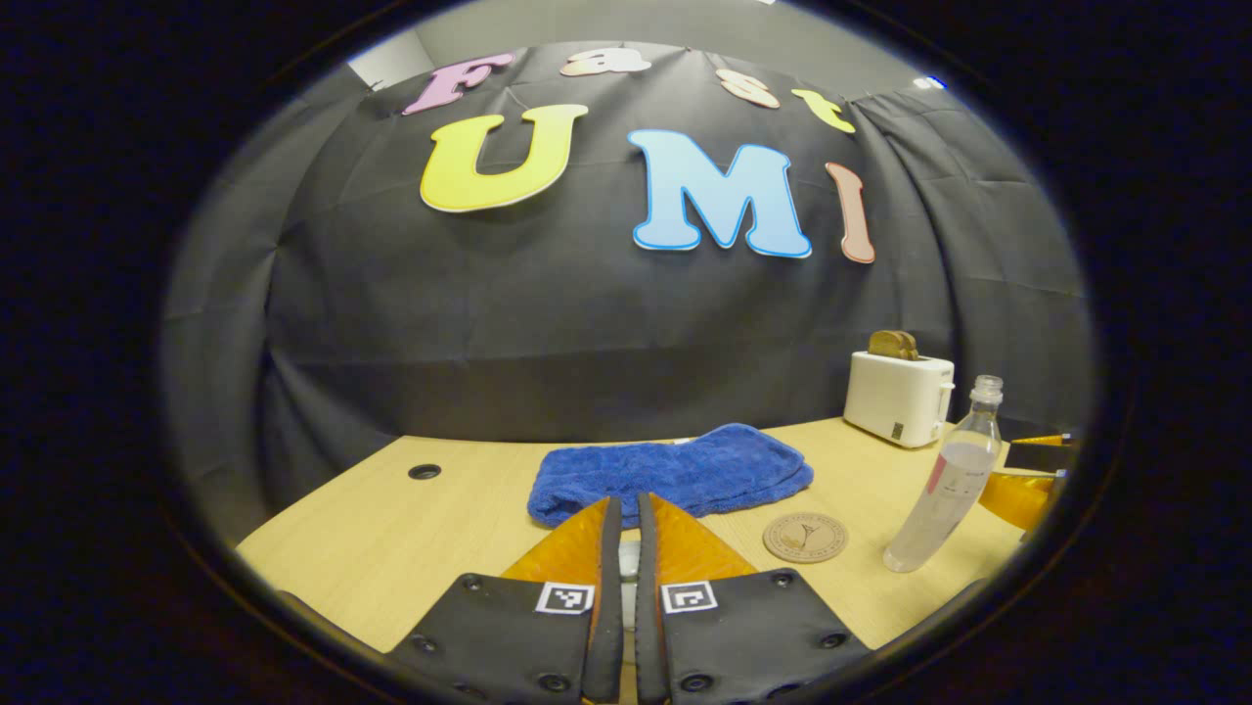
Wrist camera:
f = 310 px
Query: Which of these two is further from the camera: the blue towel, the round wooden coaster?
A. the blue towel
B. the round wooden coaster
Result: A
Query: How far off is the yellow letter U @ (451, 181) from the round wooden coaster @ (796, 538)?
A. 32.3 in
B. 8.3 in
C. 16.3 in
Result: A
